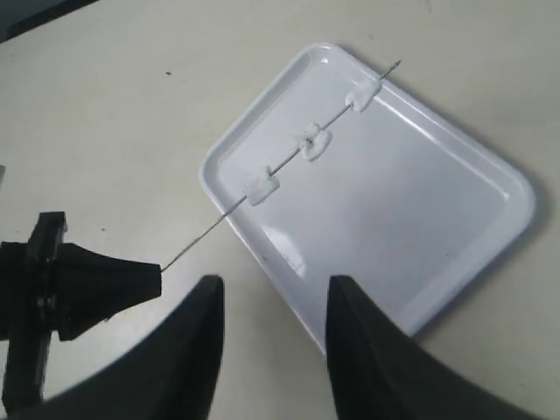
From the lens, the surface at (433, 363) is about 7.7 centimetres away.
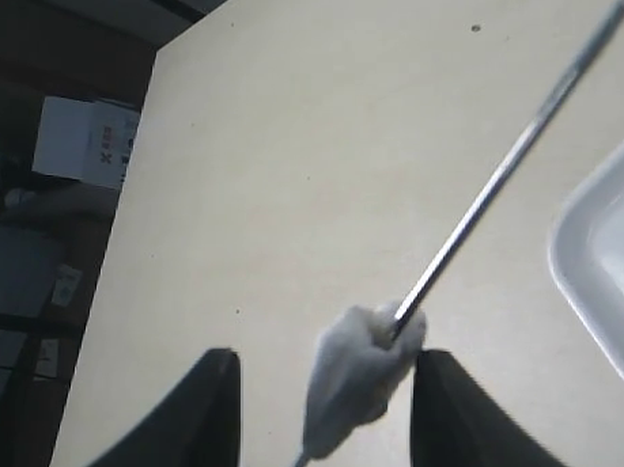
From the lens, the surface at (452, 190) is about 39.9 centimetres away.
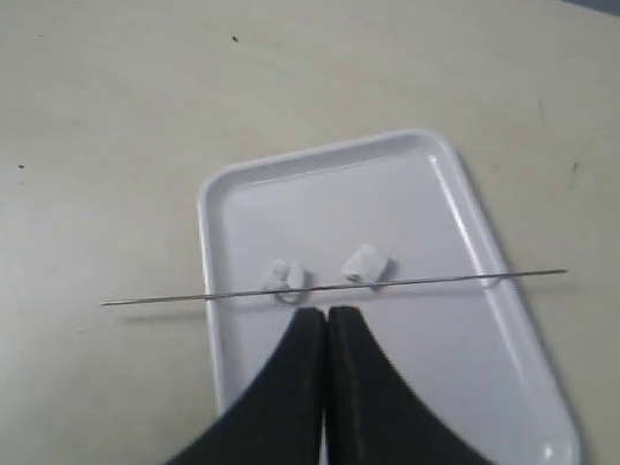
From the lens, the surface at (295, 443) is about 7.2 centimetres away.
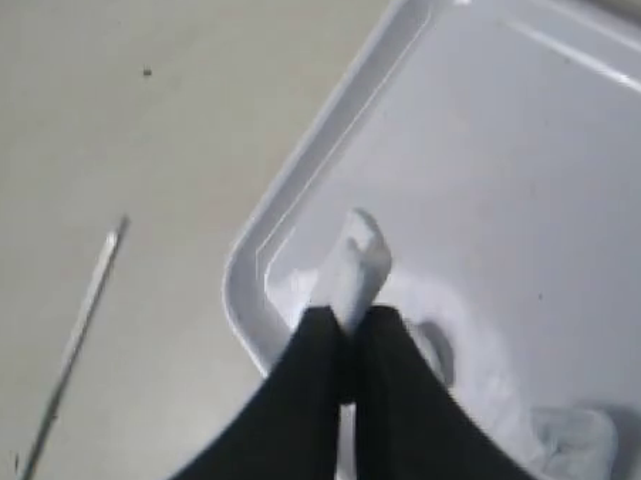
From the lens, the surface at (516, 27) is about 26.1 centimetres away.
